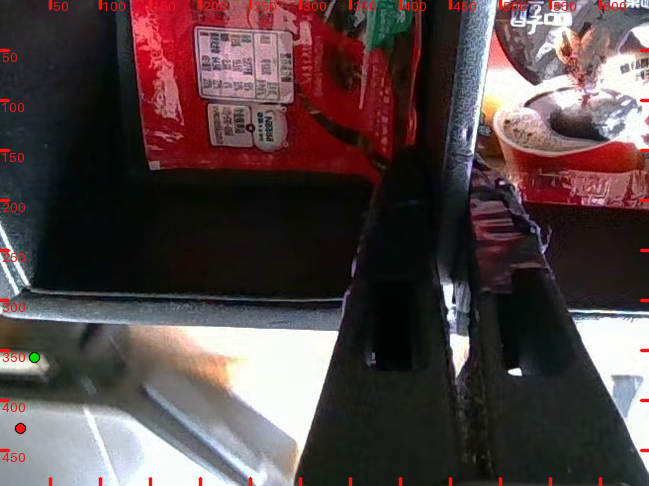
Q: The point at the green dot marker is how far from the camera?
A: 52.9 cm
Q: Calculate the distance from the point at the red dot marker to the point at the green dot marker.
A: 6.4 cm
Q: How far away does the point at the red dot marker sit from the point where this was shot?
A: 48.3 cm
